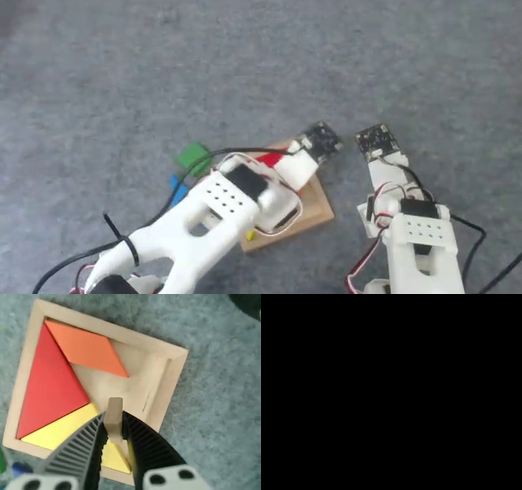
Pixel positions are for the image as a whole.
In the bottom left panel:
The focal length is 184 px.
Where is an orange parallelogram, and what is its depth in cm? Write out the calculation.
Position in the image: (87, 349)
Endpoints: (81, 365), (91, 332)
Apparent size = √((91 - 81)² + (365 - 332)²) = 34 px
Actual size ≈ 2.5 cm
Depth = focal length · actual size / apparent size = 184 · 2.5 / 34 = 13.5 cm
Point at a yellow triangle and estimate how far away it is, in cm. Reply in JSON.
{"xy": [67, 430], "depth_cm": 15.1}
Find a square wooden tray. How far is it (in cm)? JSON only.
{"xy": [109, 330], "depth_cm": 13.6}
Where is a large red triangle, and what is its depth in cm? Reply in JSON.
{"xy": [47, 384], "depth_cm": 14.4}
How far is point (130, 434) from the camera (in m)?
0.105
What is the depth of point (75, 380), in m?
0.143
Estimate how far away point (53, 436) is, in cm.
15.2
